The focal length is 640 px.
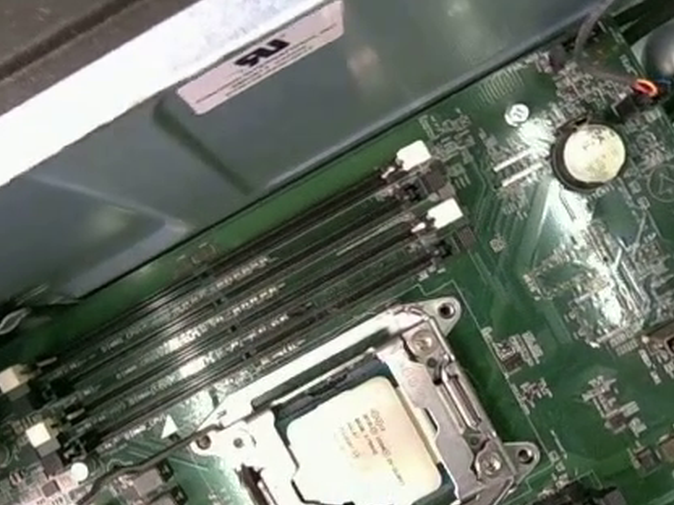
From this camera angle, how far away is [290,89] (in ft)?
0.436

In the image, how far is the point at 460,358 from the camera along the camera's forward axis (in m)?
0.216

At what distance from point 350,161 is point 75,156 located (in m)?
0.122

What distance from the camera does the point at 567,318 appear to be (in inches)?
8.52

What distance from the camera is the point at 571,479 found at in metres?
0.215

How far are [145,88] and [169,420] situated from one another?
168 mm

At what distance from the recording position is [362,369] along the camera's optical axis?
0.698 feet

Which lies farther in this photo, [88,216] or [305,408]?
[305,408]

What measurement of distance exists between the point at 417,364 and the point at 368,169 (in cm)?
6.7

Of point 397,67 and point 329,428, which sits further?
point 329,428

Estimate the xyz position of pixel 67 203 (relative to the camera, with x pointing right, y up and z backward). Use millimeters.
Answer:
(-58, 11, -136)

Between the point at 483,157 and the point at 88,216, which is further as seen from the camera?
the point at 483,157

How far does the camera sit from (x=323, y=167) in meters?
0.216

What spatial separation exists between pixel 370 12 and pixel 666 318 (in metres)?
0.160

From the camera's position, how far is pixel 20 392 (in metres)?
0.208

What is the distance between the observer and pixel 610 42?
219 mm

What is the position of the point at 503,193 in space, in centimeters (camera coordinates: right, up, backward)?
(5.6, 2.0, -21.8)

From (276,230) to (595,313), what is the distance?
0.111 metres

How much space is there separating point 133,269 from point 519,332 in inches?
5.24

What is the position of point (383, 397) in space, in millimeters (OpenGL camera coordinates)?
(15, -47, -208)

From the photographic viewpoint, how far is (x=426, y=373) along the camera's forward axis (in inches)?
8.22
